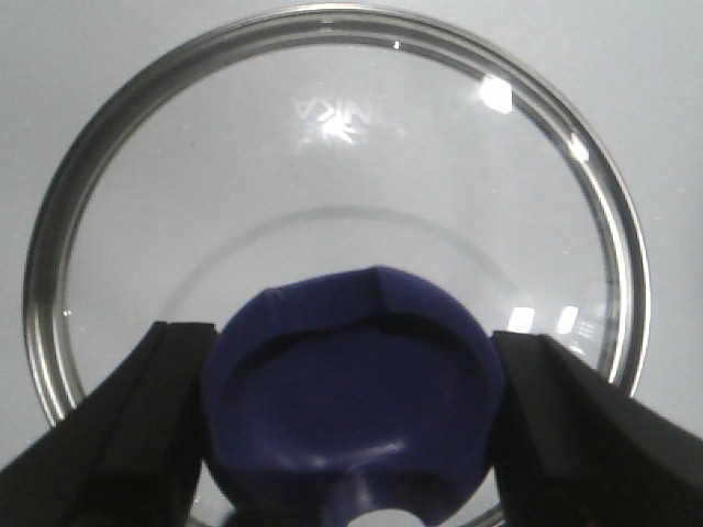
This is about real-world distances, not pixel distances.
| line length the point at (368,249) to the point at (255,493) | 13.8 cm |
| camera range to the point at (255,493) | 9.0 cm |
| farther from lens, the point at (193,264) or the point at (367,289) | the point at (193,264) |
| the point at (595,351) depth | 21.7 cm |
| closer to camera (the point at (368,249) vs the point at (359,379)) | the point at (359,379) |
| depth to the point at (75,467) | 7.7 cm |
